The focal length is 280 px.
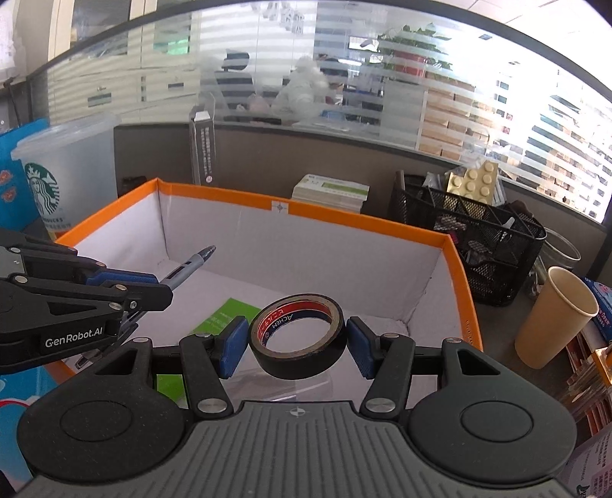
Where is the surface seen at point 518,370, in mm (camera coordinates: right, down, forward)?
(233, 120, 210)

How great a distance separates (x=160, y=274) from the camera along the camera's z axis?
11.67 inches

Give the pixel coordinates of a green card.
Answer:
(225, 320)

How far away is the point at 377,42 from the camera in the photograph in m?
0.277

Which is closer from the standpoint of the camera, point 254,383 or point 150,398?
point 150,398

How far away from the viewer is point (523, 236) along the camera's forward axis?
9.44 inches

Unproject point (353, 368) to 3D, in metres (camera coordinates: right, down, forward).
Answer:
(0.048, 0.092, 0.217)

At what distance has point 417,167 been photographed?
13.52 inches

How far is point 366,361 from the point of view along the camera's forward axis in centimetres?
9.7

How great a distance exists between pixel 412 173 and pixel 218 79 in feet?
1.038

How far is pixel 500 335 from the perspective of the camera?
0.828 feet

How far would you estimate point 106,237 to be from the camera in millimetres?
218

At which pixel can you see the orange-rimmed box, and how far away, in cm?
(290, 209), 23.4 cm

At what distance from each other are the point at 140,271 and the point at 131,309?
0.524 feet

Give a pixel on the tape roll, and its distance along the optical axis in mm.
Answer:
[298,338], 237 mm

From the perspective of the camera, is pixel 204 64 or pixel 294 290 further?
pixel 204 64

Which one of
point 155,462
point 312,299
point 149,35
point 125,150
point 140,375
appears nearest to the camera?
point 155,462

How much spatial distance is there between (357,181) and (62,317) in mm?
369

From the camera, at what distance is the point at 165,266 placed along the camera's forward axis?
308mm

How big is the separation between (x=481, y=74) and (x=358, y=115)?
0.600 ft
